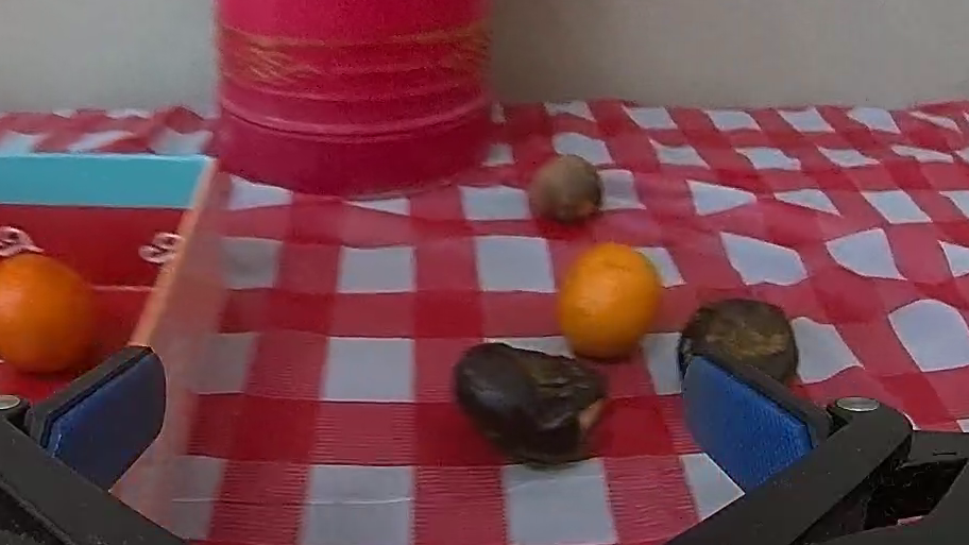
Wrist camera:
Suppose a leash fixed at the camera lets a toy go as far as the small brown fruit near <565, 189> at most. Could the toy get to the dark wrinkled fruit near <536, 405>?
yes
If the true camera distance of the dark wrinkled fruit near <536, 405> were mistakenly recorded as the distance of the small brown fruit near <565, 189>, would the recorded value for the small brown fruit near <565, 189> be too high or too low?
too low
